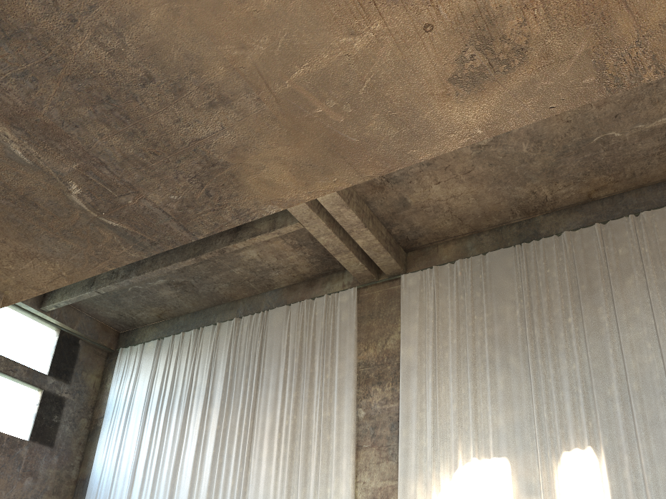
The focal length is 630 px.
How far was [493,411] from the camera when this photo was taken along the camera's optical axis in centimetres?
1091

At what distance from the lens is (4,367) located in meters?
15.2

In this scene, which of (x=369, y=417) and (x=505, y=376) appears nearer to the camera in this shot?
(x=505, y=376)

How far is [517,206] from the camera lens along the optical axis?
41.5 feet

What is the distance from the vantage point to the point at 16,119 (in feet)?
12.2

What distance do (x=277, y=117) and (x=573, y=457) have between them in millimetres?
8524

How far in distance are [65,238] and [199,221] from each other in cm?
108

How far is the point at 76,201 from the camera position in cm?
431

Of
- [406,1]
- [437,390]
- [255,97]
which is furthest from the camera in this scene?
[437,390]

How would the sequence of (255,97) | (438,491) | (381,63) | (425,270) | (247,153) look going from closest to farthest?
(381,63) < (255,97) < (247,153) < (438,491) < (425,270)

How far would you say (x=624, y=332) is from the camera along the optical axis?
10.5m

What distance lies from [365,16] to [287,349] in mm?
11753

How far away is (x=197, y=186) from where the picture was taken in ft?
13.5

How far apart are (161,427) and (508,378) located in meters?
8.62

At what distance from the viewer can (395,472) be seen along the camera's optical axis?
450 inches

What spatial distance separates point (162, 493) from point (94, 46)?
12825 millimetres

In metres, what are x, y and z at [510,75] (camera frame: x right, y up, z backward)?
(0.89, 0.86, -3.29)

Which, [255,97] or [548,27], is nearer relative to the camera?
[548,27]

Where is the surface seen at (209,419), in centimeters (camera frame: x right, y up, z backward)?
(-289, -397, -1439)

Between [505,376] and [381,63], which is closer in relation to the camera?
[381,63]

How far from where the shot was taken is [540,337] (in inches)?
442

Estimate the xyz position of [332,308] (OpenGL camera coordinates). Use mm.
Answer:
(-15, -1339, -14218)

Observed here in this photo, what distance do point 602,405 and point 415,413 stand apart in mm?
3334
